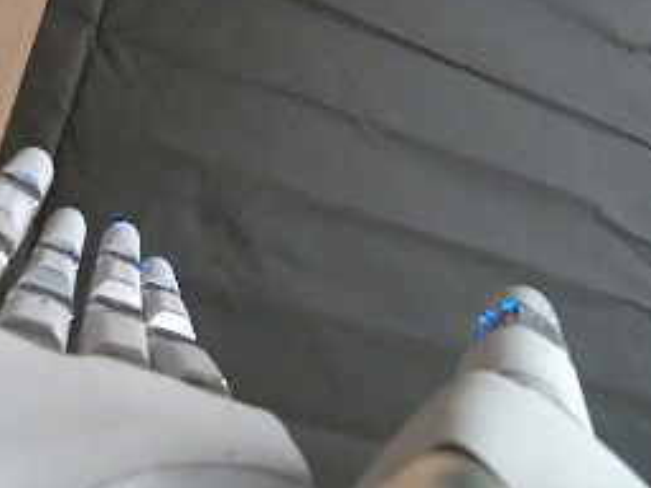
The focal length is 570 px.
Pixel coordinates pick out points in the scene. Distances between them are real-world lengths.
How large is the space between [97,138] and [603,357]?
0.58 meters

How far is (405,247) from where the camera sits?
61.6 centimetres

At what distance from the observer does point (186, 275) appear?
533 mm

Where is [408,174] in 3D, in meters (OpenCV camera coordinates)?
(0.079, -0.068, 0.616)

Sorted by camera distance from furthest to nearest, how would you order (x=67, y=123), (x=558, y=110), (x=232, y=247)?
1. (x=558, y=110)
2. (x=232, y=247)
3. (x=67, y=123)

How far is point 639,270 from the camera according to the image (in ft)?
2.36

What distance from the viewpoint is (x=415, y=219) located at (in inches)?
24.39

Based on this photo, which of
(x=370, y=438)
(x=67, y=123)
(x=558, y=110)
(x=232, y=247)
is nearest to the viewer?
(x=67, y=123)

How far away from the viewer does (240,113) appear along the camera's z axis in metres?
0.55

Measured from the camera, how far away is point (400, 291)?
2.015ft

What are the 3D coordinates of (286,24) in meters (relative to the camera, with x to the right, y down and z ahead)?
(-0.042, -0.204, 0.567)

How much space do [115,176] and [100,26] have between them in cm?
13.3

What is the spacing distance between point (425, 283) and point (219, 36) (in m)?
0.31

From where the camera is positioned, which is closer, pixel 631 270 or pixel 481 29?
pixel 481 29

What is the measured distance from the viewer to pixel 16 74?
17.67 inches

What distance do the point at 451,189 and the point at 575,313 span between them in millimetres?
191

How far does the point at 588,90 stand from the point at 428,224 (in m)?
0.24

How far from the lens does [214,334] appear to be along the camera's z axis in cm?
54.4

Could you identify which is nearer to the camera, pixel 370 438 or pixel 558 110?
pixel 370 438

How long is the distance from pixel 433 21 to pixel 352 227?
0.723ft

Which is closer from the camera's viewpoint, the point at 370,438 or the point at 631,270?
the point at 370,438

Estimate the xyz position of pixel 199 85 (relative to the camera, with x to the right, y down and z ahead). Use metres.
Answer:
(-0.124, -0.143, 0.536)

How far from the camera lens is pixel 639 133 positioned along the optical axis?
71.7 centimetres
